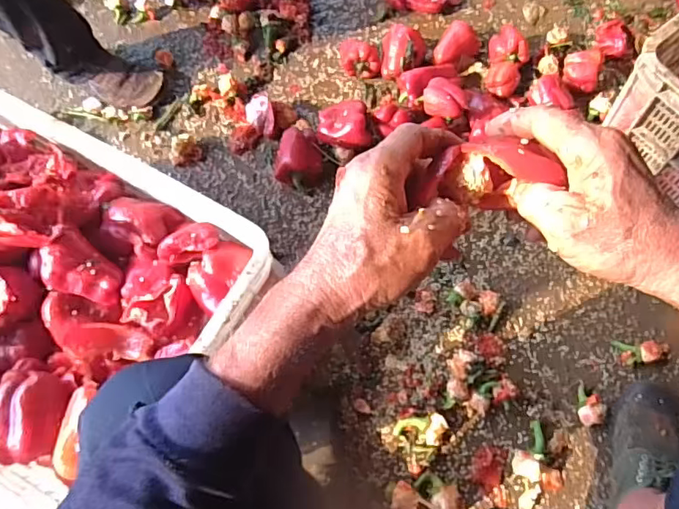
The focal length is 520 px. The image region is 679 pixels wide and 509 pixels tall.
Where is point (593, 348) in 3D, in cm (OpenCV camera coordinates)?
(38.7, 14.4, 74.6)

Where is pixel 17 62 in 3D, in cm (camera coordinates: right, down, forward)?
(-57.1, -34.4, 104.6)

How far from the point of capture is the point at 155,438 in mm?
270

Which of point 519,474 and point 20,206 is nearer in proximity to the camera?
point 20,206

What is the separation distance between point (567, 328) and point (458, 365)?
0.185 m

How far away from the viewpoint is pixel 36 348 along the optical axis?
63.7cm

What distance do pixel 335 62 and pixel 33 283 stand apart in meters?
0.610

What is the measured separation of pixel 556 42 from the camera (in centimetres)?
90.1

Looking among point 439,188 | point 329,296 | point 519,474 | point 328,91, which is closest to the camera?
point 329,296

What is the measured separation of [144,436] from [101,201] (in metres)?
0.464

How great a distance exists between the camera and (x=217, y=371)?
11.10 inches

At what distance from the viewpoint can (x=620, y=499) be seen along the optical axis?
2.016 feet

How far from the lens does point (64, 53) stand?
0.895 m

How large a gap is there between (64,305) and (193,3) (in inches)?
26.42

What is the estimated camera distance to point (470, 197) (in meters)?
0.345

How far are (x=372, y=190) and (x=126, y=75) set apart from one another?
80.5cm

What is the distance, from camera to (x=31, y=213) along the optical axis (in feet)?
2.041

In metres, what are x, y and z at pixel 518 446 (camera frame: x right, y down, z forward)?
(0.257, 0.274, 0.710)

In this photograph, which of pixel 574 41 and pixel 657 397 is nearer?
pixel 657 397

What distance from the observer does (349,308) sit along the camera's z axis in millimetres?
293

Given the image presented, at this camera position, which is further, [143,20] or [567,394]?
[143,20]

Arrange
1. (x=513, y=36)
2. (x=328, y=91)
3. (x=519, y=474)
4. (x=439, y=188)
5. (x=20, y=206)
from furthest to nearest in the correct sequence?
(x=328, y=91) → (x=513, y=36) → (x=519, y=474) → (x=20, y=206) → (x=439, y=188)

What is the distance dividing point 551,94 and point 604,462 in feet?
1.895
